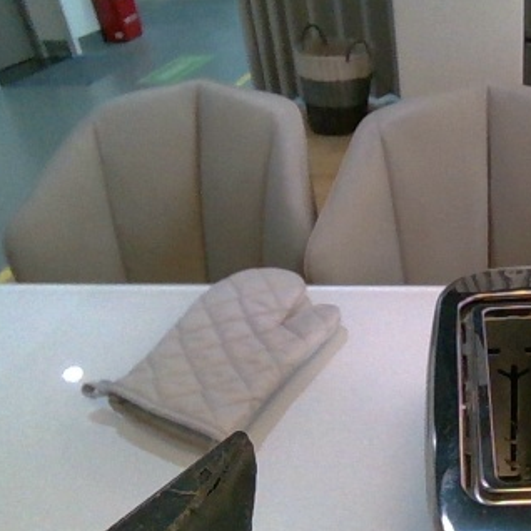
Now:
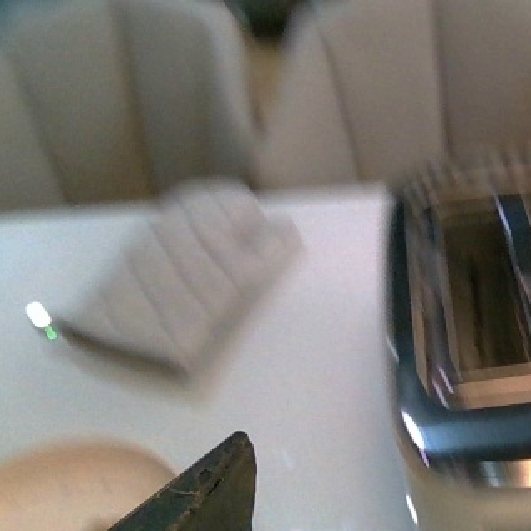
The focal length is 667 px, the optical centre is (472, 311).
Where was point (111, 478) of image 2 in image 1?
out of view
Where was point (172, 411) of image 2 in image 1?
out of view
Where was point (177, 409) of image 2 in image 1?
out of view
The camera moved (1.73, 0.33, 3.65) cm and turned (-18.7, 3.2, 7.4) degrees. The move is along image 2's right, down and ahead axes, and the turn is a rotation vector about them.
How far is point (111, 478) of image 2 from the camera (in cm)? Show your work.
In image 1: out of view, so can't triangulate
Estimated depth: about 43.7 cm
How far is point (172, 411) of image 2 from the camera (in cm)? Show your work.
In image 1: out of view, so can't triangulate
Estimated depth: about 47.7 cm
